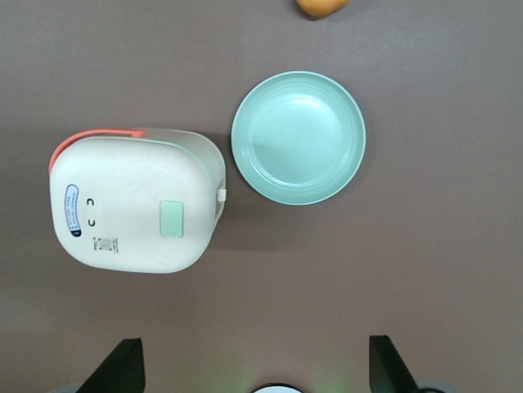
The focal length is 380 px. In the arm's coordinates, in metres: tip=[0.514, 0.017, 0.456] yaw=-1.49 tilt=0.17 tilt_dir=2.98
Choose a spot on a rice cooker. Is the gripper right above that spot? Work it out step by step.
Rice cooker: pixel (137, 201)
Spot straight below the gripper: (290, 149)
Gap right in the picture ≈ -0.169 m
Gap up in the picture ≈ -0.026 m
Picture right, in the arm's axes = (cos(yaw), sin(yaw)) = (cos(-1.49), sin(-1.49)) = (0.081, -0.997)
Picture up, in the arm's axes = (-sin(yaw), cos(yaw)) = (0.997, 0.081)
Move = gap right × picture right + gap up × picture up = -0.169 × (0.081, -0.997) + (-0.026) × (0.997, 0.081) = (-0.040, 0.166) m
New position = tip + move = (0.514, 0.017) + (-0.040, 0.166) = (0.474, 0.183) m
Distance to move = √((-0.040)² + 0.166²) = 0.171 m
Lined up (within 0.02 m)? 0.171 ≥ 0.02, so no
